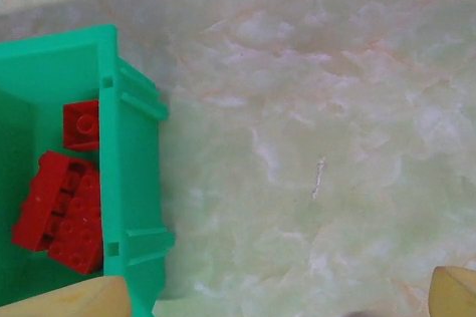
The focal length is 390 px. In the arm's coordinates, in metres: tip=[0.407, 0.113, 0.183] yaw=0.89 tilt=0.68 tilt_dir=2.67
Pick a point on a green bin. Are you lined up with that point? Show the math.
Green bin: at (138, 187)
Going straight down, the gripper lands at: (320, 249)
Gap right in the picture ≈ -0.104 m
Gap up in the picture ≈ 0.039 m
Picture right, in the arm's axes = (cos(yaw), sin(yaw)) = (cos(0.89), sin(0.89)) = (0.629, 0.777)
Picture up, in the arm's axes = (-sin(yaw), cos(yaw)) = (-0.777, 0.629)
Move = gap right · picture right + gap up · picture up = -0.104 · (0.629, 0.777) + 0.039 · (-0.777, 0.629) = (-0.096, -0.056) m
Target = tip + move = (0.407, 0.113) + (-0.096, -0.056) = (0.311, 0.057) m
Distance to move = √((-0.096)² + (-0.056)²) = 0.111 m
Lined up (within 0.02 m)? 0.111 ≥ 0.02, so no
